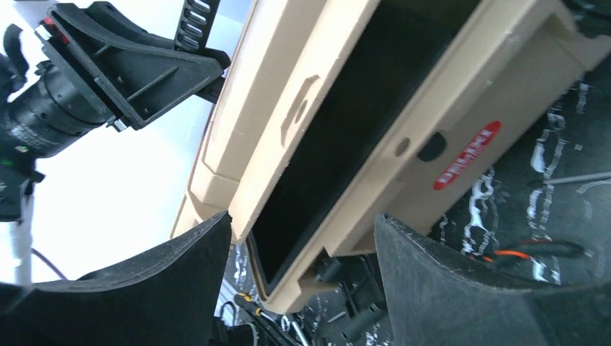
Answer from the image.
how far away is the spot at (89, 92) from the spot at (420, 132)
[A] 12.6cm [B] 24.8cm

[B] 24.8cm

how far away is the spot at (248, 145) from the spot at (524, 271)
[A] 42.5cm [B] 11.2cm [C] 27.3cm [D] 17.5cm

[C] 27.3cm

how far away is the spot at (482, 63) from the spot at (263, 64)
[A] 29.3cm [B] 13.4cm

[B] 13.4cm

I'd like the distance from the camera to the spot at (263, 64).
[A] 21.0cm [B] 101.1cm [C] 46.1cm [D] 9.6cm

[A] 21.0cm

